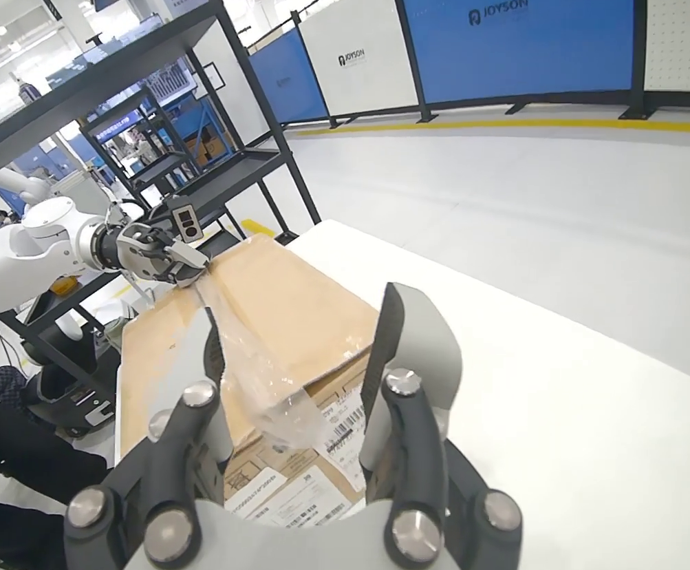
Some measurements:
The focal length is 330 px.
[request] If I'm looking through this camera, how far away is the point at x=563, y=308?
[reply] Approximately 111.3 cm
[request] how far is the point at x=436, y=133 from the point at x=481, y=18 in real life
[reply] Approximately 73.7 cm
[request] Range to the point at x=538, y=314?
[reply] Approximately 39.2 cm
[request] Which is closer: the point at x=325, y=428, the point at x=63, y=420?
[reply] The point at x=325, y=428
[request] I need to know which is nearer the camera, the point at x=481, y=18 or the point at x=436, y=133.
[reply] The point at x=481, y=18
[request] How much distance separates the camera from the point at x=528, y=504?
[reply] Approximately 26.9 cm
